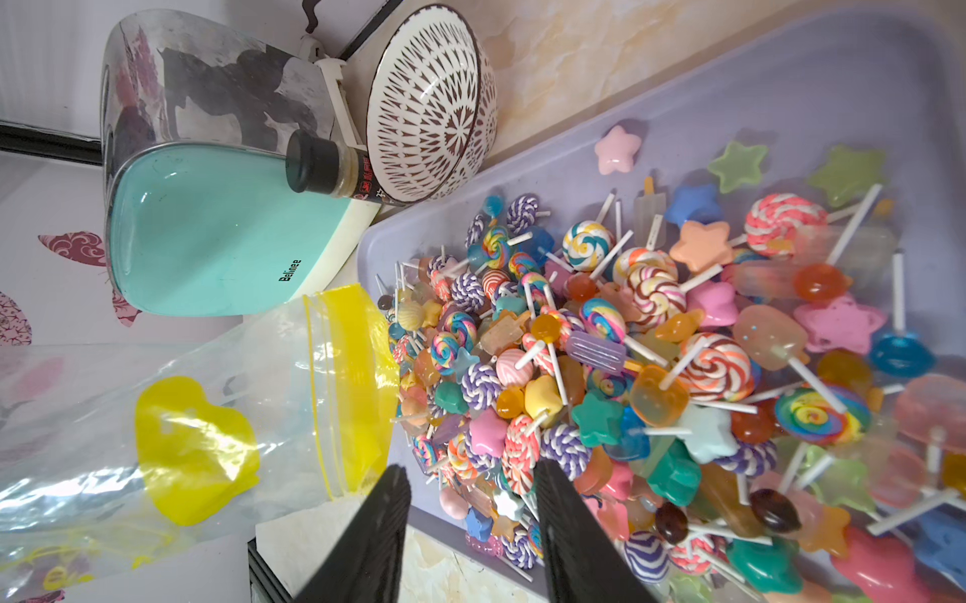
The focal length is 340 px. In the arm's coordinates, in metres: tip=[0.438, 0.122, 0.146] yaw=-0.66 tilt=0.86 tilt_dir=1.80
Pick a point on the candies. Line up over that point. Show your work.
Candies: pixel (627, 365)
Where the gripper would land: (599, 411)
Offset right in the image ≈ 0.010 m
Offset up in the image ≈ 0.020 m
Image right, in the arm's axes = (cos(yaw), sin(yaw)) = (cos(-0.66), sin(-0.66)) = (0.790, -0.613)
Image up, in the arm's axes = (-sin(yaw), cos(yaw)) = (0.613, 0.790)
Move = offset right · image right + offset up · image up = 0.010 · (0.790, -0.613) + 0.020 · (0.613, 0.790) = (0.020, 0.010) m
Target = tip + move = (0.438, 0.122) + (0.020, 0.010) = (0.458, 0.132) m
Distance to move = √(0.020² + 0.010²) = 0.022 m
Lined up before the move (within 0.02 m)? 0.022 ≥ 0.02, so no
